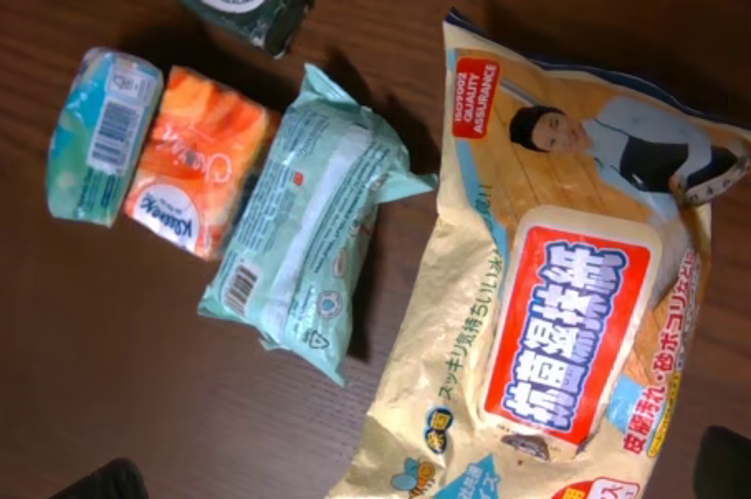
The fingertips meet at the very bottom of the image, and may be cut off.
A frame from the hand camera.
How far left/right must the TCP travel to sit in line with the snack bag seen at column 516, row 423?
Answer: right: 45 millimetres
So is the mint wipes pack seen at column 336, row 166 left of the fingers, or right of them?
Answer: left
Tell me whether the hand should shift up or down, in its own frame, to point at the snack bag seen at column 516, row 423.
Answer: down
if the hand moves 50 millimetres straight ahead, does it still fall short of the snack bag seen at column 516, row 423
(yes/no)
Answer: yes
